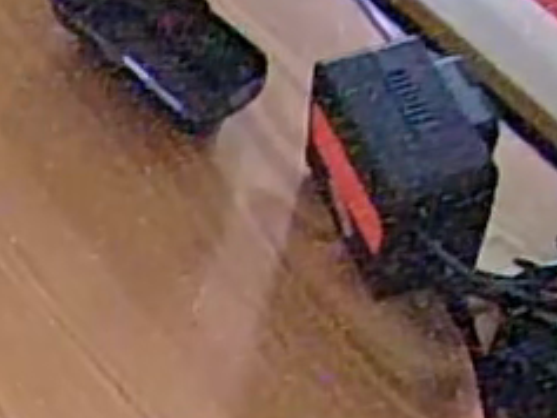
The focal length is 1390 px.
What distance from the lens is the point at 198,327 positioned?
560 millimetres

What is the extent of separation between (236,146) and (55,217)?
0.086 metres

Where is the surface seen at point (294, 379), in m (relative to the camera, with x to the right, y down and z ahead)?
(0.006, 0.067, 0.547)

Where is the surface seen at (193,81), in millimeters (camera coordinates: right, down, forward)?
(-37, -57, 614)

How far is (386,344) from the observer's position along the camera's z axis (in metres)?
0.549

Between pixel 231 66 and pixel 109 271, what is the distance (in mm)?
109

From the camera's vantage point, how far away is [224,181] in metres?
0.597

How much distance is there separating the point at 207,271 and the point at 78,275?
2.10 inches

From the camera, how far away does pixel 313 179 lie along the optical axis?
1.953 feet

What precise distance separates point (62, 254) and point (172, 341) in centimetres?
6.1

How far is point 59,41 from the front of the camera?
24.84 inches

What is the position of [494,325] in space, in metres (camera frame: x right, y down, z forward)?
(0.080, 0.043, 0.528)

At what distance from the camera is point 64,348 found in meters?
0.546

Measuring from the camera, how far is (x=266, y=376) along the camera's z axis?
549mm

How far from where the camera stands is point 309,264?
1.888ft

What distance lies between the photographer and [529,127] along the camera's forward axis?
1.924 feet
